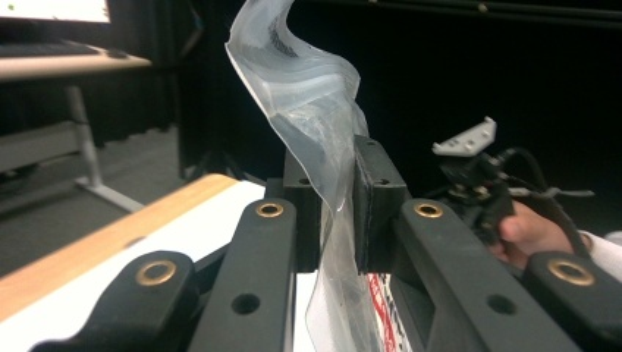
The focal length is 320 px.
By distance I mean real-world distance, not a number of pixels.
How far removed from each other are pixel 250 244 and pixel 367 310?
0.061 m

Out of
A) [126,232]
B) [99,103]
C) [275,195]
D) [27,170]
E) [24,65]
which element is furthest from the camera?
[99,103]

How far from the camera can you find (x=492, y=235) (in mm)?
296

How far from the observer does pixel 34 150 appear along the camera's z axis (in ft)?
4.750

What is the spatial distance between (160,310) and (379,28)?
3.825ft

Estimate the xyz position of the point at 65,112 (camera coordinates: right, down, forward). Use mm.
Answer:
(-1202, -311, 1550)

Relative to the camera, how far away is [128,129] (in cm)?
214.8

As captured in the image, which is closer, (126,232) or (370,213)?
(370,213)

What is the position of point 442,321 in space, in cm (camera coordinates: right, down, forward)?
(2.4, 2.7, 5.8)

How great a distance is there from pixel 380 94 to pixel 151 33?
4.061 feet

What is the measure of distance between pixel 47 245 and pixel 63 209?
0.277 m

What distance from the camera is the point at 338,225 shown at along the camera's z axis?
0.101 meters

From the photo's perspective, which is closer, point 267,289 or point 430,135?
point 267,289

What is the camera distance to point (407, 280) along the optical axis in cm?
8.0

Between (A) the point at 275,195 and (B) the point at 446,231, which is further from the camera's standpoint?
(A) the point at 275,195

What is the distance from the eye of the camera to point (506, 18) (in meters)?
0.891

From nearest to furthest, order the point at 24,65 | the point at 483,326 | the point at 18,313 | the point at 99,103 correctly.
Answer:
1. the point at 483,326
2. the point at 18,313
3. the point at 24,65
4. the point at 99,103

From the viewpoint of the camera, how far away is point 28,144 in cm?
142.4

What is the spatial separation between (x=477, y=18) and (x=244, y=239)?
3.622 ft

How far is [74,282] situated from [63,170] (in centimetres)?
180.9

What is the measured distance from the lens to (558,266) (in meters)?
0.060

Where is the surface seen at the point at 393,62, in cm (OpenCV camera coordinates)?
(28.7, -38.4, 107.5)

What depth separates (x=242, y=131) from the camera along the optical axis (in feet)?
4.842
